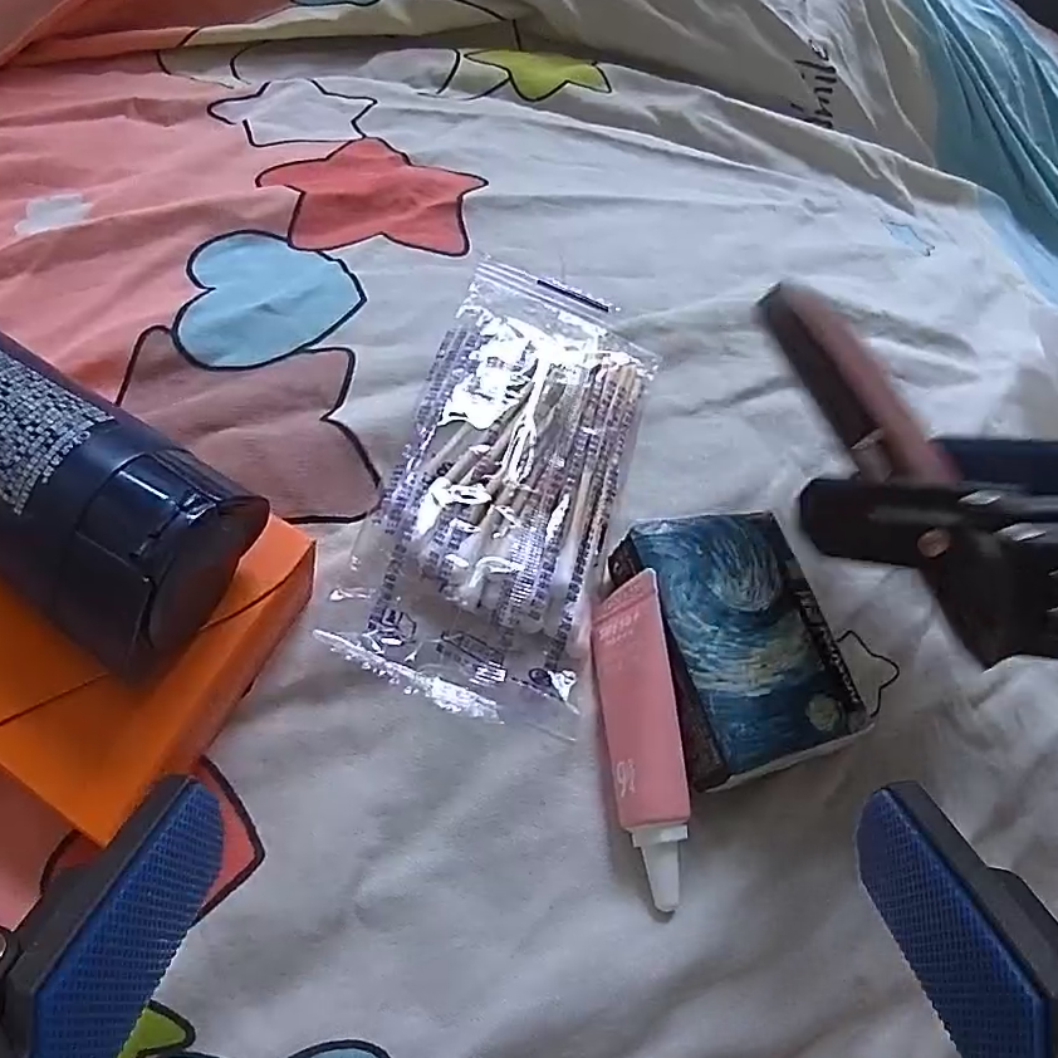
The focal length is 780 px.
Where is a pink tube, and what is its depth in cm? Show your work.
Location: (637, 723)
Edge pixels: (620, 587), (663, 914)
Size in the image = √((663 − 620)² + (914 − 587)²) = 330 px
Real size ≈ 7.6 cm
Depth = focal length × real size / size in the image = 780 × 7.6 / 330 = 18.0 cm
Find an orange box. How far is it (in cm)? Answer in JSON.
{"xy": [68, 695], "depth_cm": 12.5}
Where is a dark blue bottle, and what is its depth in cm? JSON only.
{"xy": [21, 463], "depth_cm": 11.3}
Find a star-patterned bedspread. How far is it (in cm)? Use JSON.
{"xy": [442, 1024], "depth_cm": 13.5}
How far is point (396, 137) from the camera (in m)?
0.276
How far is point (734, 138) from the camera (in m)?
0.339
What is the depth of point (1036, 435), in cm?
28.9
